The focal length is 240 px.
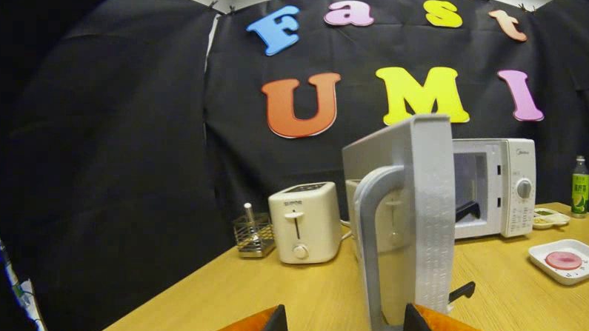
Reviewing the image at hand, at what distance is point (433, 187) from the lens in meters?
0.119

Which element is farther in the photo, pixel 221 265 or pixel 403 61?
pixel 403 61

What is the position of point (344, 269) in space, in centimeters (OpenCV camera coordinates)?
(8.7, 21.6, 38.9)

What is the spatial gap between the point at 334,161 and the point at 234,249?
1.595 feet

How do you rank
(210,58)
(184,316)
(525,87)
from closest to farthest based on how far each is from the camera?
(184,316), (525,87), (210,58)

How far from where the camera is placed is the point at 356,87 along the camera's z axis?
85.7 cm

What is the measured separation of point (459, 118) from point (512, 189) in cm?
52.9

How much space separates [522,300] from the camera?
15.3cm

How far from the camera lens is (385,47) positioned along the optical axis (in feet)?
2.749

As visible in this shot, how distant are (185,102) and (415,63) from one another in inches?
36.41

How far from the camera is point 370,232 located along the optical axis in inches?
5.36

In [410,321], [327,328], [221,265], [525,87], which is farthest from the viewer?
[525,87]

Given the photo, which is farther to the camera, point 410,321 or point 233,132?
point 233,132

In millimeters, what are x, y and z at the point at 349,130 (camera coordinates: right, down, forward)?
(194, -149, 849)

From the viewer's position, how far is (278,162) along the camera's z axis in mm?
911

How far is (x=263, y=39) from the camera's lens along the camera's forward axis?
0.979m

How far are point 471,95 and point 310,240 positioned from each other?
87.2 cm

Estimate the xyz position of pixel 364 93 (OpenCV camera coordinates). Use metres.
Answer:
(0.249, -0.322, 0.846)

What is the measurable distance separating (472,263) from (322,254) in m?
0.294

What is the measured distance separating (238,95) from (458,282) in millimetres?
1034

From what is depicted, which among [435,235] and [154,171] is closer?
[435,235]

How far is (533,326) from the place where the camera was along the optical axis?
0.318 ft

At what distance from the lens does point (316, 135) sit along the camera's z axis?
88.0 cm
